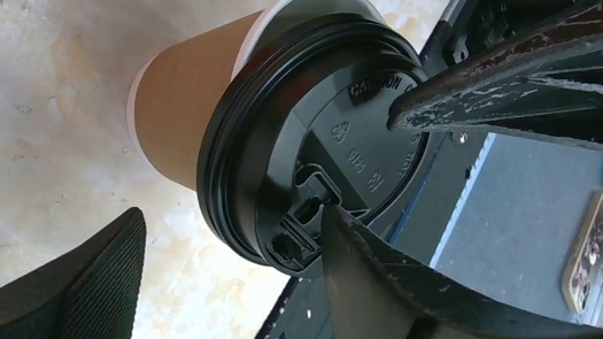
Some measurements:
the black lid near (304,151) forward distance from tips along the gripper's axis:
0.9 centimetres.
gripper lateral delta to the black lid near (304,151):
2.0 centimetres right.
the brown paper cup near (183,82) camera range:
17.2 centimetres.
